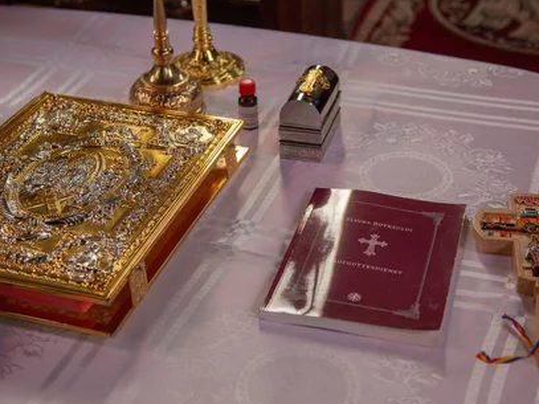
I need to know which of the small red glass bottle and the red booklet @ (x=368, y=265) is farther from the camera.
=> small red glass bottle
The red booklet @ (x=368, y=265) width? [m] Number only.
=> 0.14
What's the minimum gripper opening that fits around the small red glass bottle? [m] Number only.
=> 0.02
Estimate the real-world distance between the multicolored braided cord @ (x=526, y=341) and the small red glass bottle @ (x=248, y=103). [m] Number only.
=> 0.46
